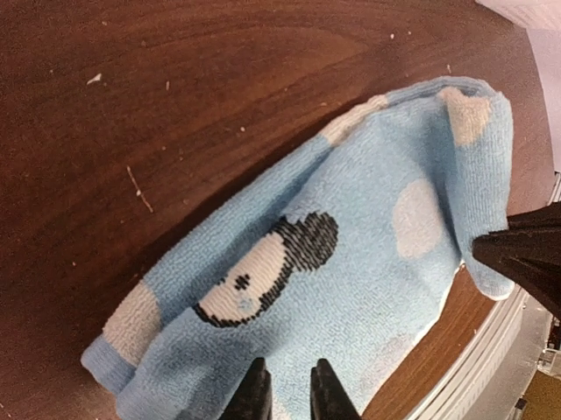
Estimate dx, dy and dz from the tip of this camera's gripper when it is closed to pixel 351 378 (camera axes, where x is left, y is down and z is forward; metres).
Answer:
(-0.031, 0.029, 0.041)

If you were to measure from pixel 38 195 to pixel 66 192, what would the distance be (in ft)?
0.036

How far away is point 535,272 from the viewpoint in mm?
113

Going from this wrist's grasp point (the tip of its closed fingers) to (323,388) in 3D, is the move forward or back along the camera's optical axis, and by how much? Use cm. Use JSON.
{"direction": "back", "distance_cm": 2.1}

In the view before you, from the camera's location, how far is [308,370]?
119 millimetres

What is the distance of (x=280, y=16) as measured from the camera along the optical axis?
113mm

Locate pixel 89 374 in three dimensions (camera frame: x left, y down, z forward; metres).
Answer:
(0.077, 0.061, 0.087)

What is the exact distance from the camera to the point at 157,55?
0.091 m

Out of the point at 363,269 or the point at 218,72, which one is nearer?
the point at 218,72

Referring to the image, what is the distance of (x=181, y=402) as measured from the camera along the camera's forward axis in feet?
0.270

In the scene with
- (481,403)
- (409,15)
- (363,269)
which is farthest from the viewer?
(481,403)

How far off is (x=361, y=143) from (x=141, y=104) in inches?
3.54

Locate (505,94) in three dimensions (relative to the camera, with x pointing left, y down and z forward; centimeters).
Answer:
(-24.0, -13.8, 24.5)

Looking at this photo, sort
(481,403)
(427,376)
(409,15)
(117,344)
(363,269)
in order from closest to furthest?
(117,344) → (363,269) → (409,15) → (427,376) → (481,403)

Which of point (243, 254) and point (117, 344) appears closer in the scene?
point (117, 344)

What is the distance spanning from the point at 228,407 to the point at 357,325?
0.083m

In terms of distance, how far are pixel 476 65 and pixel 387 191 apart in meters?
0.193

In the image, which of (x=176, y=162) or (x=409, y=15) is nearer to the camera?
(x=176, y=162)

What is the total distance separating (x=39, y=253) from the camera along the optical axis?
0.252 ft

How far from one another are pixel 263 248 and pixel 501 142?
4.26 inches

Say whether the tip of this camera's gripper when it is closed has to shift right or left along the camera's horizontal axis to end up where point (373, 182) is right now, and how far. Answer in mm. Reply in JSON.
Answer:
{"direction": "right", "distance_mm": 37}

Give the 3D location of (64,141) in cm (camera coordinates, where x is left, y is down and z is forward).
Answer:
(7.6, -2.6, 7.9)

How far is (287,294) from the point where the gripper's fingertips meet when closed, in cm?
2.8

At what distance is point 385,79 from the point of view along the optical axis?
5.79 inches

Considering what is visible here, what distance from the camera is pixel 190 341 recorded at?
8.6 centimetres

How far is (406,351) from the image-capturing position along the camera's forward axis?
15.4 cm

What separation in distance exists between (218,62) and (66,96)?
0.059 meters
